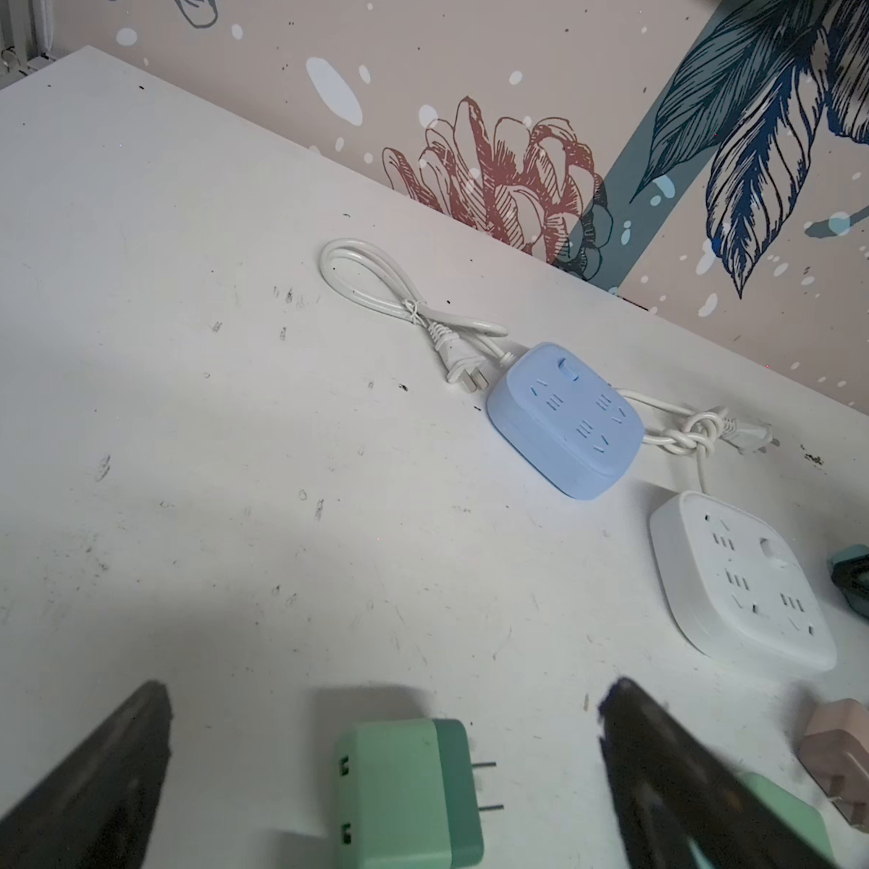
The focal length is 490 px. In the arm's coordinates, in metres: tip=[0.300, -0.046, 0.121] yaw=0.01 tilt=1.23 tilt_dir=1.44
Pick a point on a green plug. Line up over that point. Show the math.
Green plug: pixel (403, 798)
Spot straight below the gripper: (259, 794)
Offset right in the picture ≈ 0.043 m
Offset up in the picture ≈ -0.002 m
Picture right, in the arm's axes = (cos(yaw), sin(yaw)) = (cos(0.01), sin(0.01)) = (1.000, 0.010)
Picture up, in the arm's axes = (-sin(yaw), cos(yaw)) = (-0.010, 1.000)
Move = offset right × picture right + offset up × picture up = 0.043 × (1.000, 0.010) + (-0.002) × (-0.010, 1.000) = (0.043, -0.002) m
Goal = tip + move = (0.300, -0.046) + (0.043, -0.002) = (0.343, -0.048) m
Distance to move = √(0.043² + (-0.002)²) = 0.043 m
Lined up before moving (within 0.02 m)? 0.043 ≥ 0.02, so no
